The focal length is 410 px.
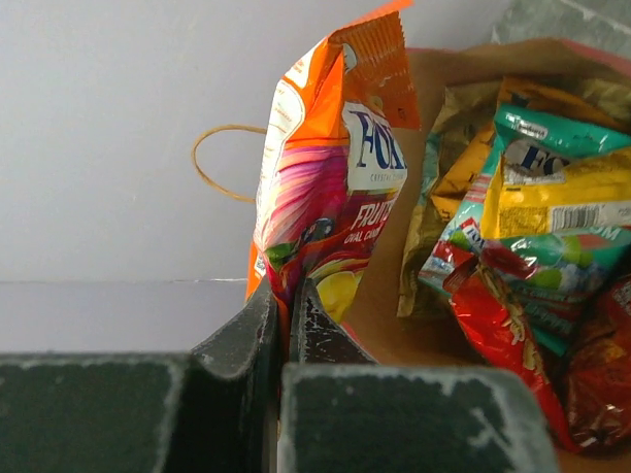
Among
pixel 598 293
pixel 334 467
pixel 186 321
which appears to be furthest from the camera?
pixel 186 321

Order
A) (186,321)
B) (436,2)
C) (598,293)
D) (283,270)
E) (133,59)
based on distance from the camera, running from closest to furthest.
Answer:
(283,270)
(598,293)
(133,59)
(436,2)
(186,321)

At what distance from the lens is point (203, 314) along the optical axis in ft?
1.88

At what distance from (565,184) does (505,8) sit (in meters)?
0.31

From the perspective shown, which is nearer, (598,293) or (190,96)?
(598,293)

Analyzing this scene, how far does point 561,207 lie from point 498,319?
0.09 meters

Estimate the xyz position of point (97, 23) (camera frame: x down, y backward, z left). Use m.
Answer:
(-0.175, -0.325, 0.179)

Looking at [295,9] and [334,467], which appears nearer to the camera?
[334,467]

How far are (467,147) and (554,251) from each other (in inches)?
4.80

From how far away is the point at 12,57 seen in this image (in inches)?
12.63

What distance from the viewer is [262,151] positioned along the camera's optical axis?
0.49 meters

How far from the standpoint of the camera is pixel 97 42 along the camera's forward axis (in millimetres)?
336

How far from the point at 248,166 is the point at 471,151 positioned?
26.2cm

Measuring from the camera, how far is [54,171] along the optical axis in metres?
0.40

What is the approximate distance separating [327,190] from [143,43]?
12.60 inches

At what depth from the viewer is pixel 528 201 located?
11.49 inches

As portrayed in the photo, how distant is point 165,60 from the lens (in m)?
0.37

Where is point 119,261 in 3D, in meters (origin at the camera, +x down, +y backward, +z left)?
(0.032, -0.521, 0.257)

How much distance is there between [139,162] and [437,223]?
320mm

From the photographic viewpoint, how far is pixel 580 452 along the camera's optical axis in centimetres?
25.1

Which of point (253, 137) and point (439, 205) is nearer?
point (439, 205)

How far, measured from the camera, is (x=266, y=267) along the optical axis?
0.390 ft

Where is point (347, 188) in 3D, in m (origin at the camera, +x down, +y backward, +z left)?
(-0.015, -0.130, -0.010)
